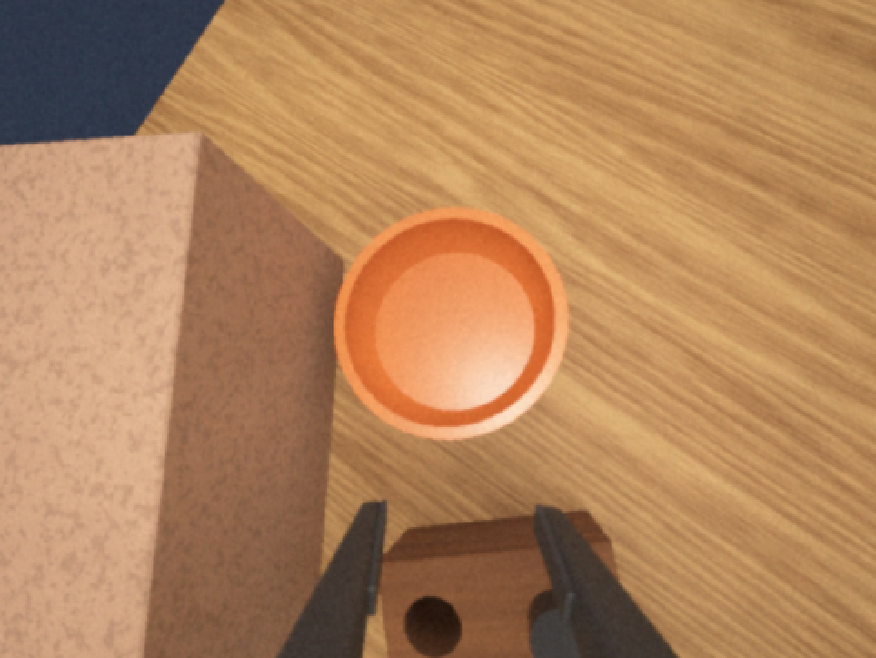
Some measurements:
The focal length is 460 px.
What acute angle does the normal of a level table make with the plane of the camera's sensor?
Roughly 76°
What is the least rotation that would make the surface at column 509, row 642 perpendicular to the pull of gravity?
Roughly 0°
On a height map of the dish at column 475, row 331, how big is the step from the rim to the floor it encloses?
Roughly 0.020 m
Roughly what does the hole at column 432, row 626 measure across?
Roughly 0.018 m
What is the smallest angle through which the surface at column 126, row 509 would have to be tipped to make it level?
Roughly 0°
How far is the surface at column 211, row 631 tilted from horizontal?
Roughly 90°
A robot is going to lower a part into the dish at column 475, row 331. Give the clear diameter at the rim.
Roughly 0.080 m
